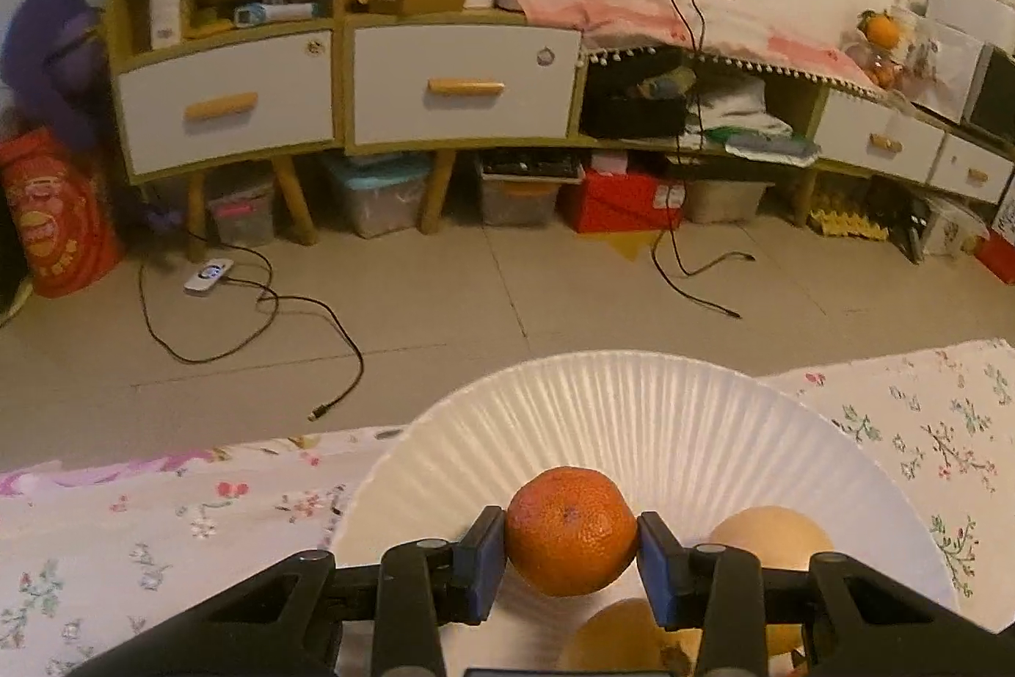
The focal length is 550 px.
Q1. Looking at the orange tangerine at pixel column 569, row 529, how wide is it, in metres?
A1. 0.035 metres

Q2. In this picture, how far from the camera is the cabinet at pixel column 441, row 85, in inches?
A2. 28.7 inches

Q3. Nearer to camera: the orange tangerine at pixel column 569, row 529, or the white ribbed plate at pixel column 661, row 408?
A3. the orange tangerine

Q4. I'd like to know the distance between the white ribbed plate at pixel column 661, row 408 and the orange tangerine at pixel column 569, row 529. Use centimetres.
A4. 9.0 centimetres

